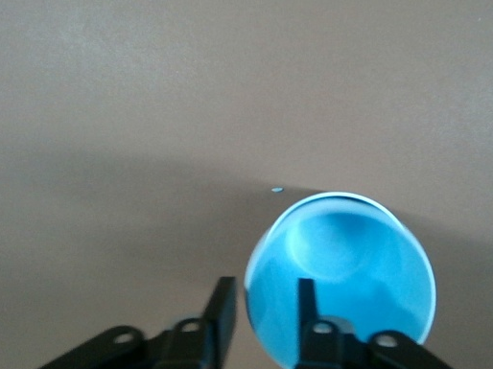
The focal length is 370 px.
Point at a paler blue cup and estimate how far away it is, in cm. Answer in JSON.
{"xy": [340, 240], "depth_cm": 25.2}
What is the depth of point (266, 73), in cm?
25.8
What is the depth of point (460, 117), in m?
0.249
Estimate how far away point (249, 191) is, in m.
0.265
